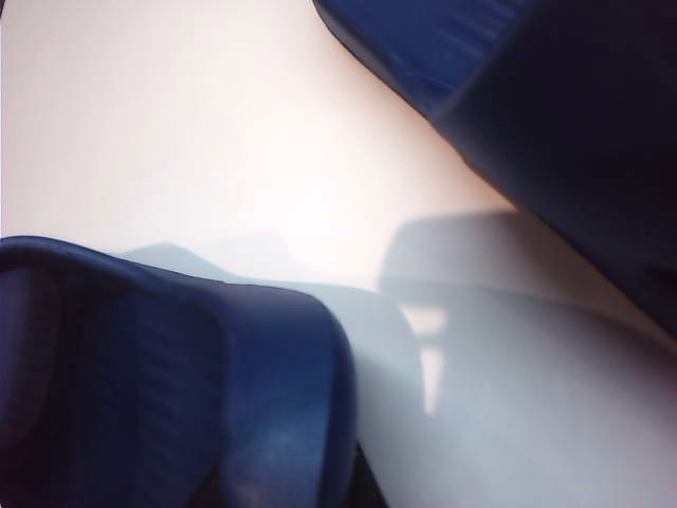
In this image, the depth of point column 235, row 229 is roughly 172 mm.
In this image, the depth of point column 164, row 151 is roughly 209 mm.
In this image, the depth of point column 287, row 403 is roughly 77 mm.
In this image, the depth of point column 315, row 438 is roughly 75 mm.
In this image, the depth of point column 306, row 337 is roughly 90 mm.
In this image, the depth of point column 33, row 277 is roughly 156 mm.
